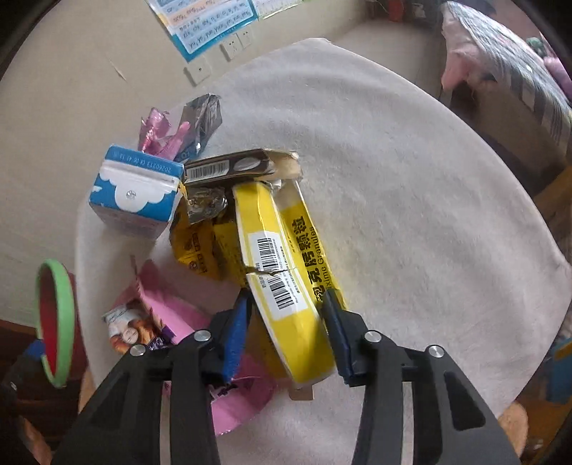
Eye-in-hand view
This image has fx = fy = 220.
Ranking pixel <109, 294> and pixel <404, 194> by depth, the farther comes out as pixel <109, 294>.
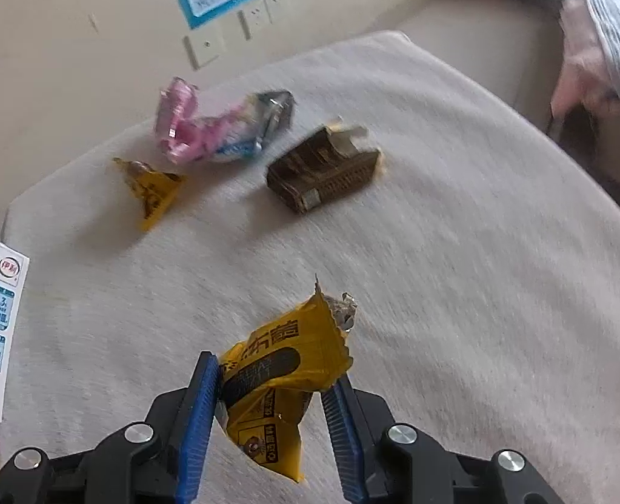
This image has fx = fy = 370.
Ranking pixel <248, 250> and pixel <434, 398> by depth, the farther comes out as pixel <248, 250>.
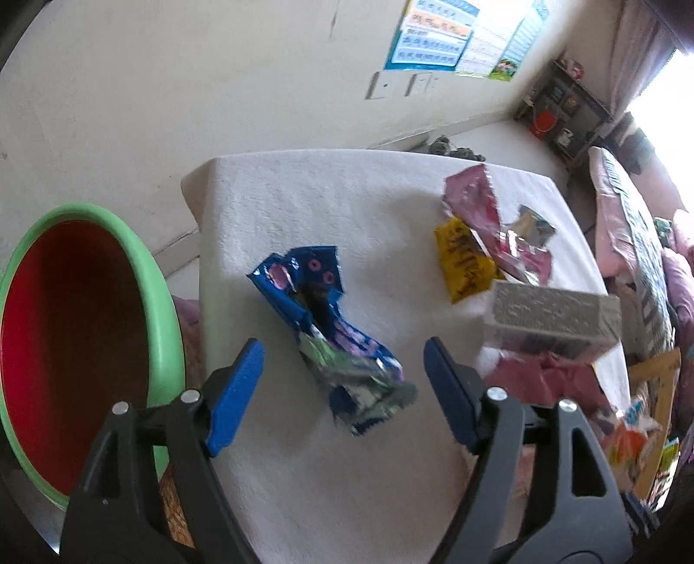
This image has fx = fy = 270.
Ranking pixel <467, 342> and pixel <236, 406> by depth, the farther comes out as pixel <467, 342>.
